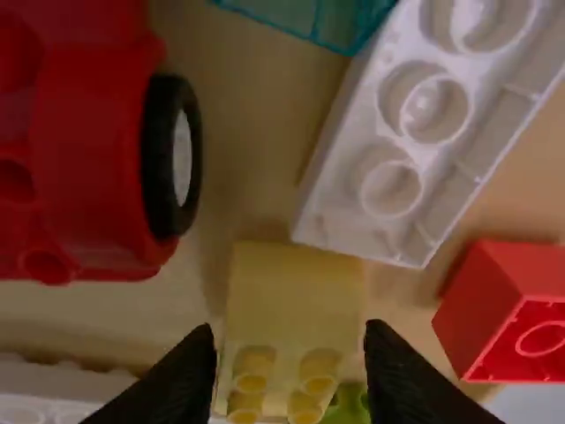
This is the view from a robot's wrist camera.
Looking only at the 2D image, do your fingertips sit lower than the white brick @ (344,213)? Yes.
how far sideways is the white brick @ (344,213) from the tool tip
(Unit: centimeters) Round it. Probably 1 cm right.
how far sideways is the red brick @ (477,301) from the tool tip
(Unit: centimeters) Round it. Probably 5 cm right.
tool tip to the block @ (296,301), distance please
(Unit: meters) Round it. 0.02 m away.
